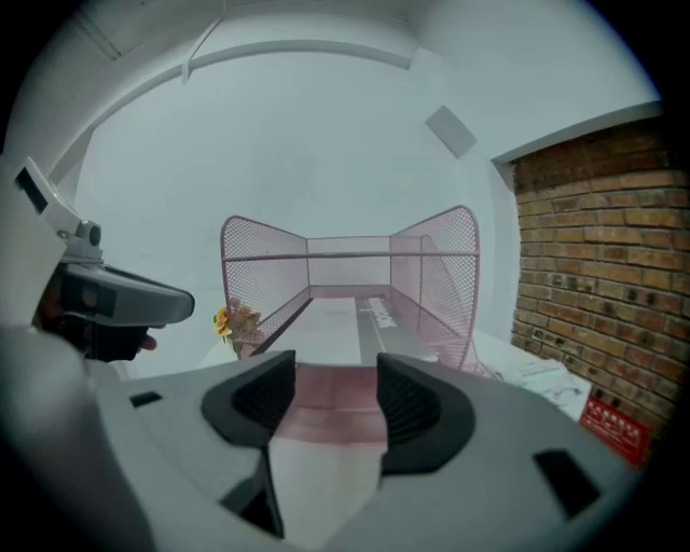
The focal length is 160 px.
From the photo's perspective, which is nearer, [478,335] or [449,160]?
[478,335]

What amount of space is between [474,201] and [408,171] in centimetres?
30.6

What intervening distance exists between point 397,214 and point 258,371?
23.62 inches

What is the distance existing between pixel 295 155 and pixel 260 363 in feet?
2.004

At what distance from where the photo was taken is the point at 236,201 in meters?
0.454

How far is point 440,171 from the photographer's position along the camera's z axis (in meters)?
0.559

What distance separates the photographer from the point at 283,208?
0.484m

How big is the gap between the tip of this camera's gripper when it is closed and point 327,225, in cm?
46.1

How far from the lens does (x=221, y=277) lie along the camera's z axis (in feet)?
1.552

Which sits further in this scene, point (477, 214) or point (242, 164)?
point (477, 214)

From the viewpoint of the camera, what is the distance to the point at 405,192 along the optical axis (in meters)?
0.544

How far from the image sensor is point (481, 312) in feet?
1.754

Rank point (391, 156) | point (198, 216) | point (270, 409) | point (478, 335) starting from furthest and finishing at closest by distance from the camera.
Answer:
1. point (391, 156)
2. point (198, 216)
3. point (478, 335)
4. point (270, 409)

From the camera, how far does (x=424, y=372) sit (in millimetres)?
61

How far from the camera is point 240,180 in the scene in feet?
1.469

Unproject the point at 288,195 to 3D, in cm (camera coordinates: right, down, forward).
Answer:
(-17.1, -25.9, 48.2)

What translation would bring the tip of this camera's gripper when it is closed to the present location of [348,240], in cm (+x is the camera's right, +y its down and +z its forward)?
(2.5, -14.1, 30.0)

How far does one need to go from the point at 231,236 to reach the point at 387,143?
2.172 feet

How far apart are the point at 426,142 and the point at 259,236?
77.9 cm

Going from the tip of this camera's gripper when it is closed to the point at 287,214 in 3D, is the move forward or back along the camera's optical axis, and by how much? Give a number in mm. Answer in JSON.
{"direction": "forward", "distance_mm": 382}

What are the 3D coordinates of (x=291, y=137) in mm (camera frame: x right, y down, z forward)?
(-174, -484, 456)

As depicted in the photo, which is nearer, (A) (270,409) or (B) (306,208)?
(A) (270,409)

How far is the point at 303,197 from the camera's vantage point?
19.32 inches

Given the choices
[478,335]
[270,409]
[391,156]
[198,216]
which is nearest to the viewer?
[270,409]

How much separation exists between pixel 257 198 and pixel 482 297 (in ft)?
2.965

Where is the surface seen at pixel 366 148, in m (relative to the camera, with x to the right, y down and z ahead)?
(0.089, -0.465, 0.502)

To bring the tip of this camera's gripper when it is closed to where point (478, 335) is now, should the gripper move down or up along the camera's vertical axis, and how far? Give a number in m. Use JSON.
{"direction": "down", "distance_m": 0.116}
